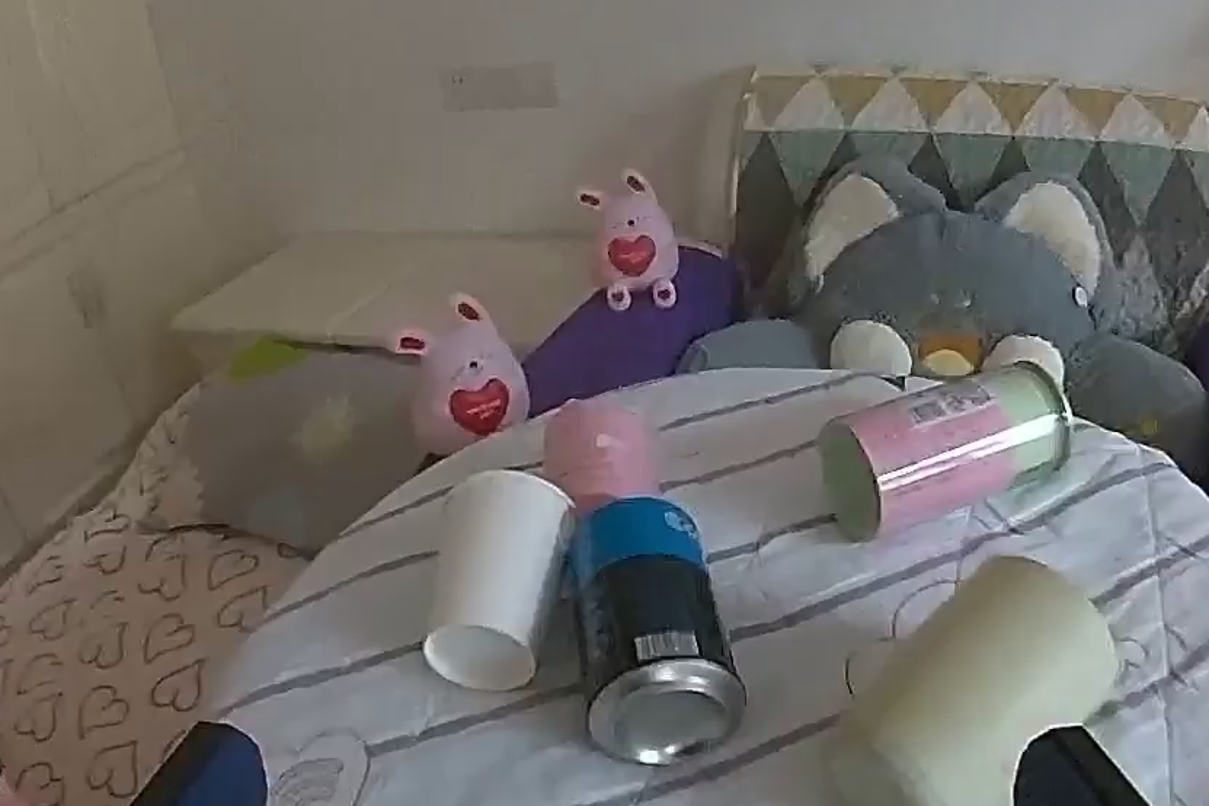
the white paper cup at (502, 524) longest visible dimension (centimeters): 10.5
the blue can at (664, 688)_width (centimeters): 5.8
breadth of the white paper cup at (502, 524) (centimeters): 5.6
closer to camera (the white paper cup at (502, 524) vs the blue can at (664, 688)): blue can
